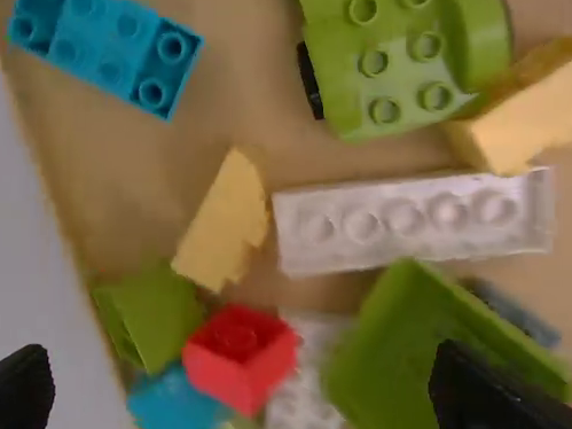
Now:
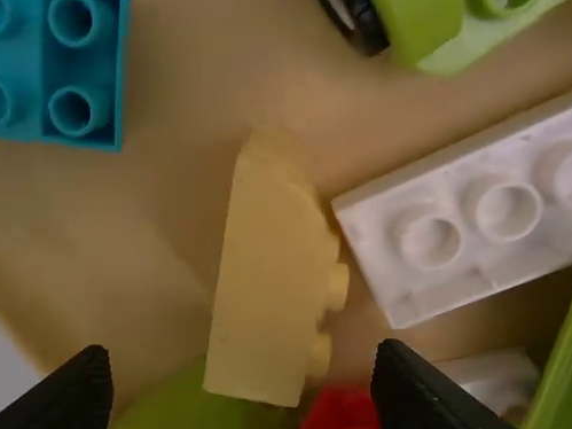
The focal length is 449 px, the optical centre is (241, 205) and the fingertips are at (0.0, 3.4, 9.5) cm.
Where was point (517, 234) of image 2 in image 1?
[366, 241]
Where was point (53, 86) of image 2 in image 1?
[144, 75]
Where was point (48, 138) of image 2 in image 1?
[132, 102]
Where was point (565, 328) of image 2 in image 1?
[369, 298]
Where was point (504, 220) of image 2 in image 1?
[362, 232]
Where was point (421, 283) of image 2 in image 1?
[306, 253]
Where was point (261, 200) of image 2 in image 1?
[235, 176]
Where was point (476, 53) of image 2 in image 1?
[366, 138]
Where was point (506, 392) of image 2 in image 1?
[333, 336]
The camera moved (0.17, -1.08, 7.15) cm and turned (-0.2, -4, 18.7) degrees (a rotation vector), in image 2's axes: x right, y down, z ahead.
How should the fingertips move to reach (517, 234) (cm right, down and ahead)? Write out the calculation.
Match in image 1: (366, 241)
Lens distortion: small
Corrected for the turn = (366, 241) rotated by (0.2, 4, -18.7) degrees = (405, 192)
Parallax in x = 405 − 517 = -112 px
Pixels from centre = 405 − 241 = 164 px
Depth = (focal length × move right − pixels from centre × move ahead) ÷ parallax = (449 × 0.17 − 164 × 7.15) ÷ (-112) = (76.33 − 1172.6) ÷ (-112) = -1096.27 ÷ (-112) = 9.8 cm
Right of the camera = (x − centre x) × depth ÷ focal length = (517 − 241) × 9.8 ÷ 449 = 6.0 cm
Down from the camera = (y − centre y) × depth ÷ focal length = (234 − 205) × 9.8 ÷ 449 = 0.6 cm
Offset = (right, down, depth) − fingertips = (6.0, 0.6, 9.8) − (0.0, 3.4, 9.5) = (6.0, -2.8, 0.3) cm
Is that point where the fingertips would close? no
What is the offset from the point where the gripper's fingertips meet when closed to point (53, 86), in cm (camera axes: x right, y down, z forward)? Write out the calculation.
Match in image 1: (144, 75)
Lens distortion: small
Corrected for the turn = (144, 75) rotated by (0.2, 4, -18.7) degrees = (140, 108)
Parallax in x = 140 − 53 = 87 px
Pixels from centre = 140 − 241 = -101 px
Depth = (focal length × move right − pixels from centre × move ahead) ÷ parallax = (449 × 0.17 − (-101) × 7.15) ÷ 87 = (76.33 − (-722.15)) ÷ 87 = 798.48 ÷ 87 = 9.2 cm
Right of the camera = (x − centre x) × depth ÷ focal length = (53 − 241) × 9.2 ÷ 449 = -3.9 cm
Down from the camera = (y − centre y) × depth ÷ focal length = (86 − 205) × 9.2 ÷ 449 = -2.4 cm
Offset = (right, down, depth) − fingertips = (-3.9, -2.4, 9.2) − (0.0, 3.4, 9.5) = (-3.9, -5.8, -0.3) cm
Is that point where the fingertips would close? no
